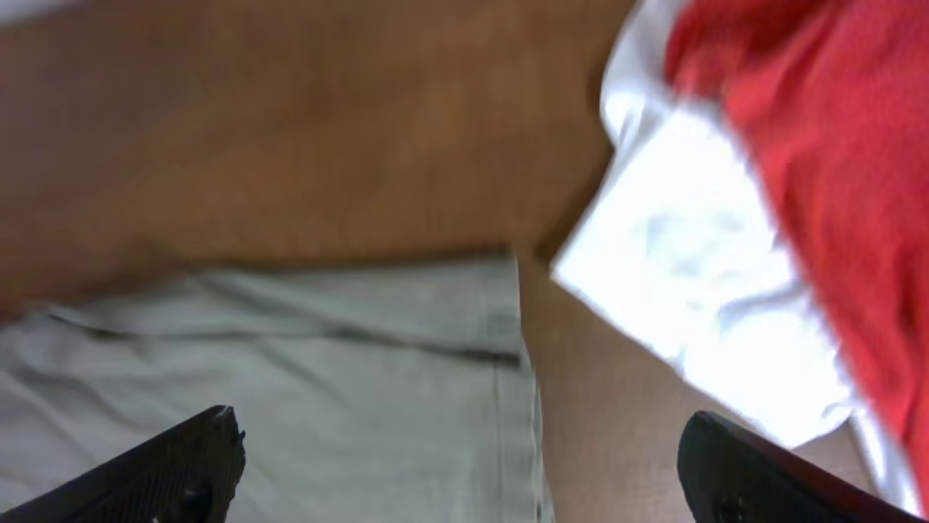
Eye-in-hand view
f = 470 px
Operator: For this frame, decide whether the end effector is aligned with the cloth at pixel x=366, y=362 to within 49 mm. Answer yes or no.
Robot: No
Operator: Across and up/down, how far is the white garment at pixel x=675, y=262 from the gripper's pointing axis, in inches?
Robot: The gripper should go 4.0 in right and 0.9 in down.
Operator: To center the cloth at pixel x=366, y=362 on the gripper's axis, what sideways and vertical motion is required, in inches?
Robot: In the tool frame, pointing the fingers straight at the cloth at pixel x=366, y=362 calls for a shift of 2.0 in left and 3.3 in down.
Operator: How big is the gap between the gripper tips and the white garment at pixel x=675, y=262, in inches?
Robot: Close to 6.5 in.
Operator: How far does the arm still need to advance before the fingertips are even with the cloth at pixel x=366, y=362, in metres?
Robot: Approximately 0.136 m.
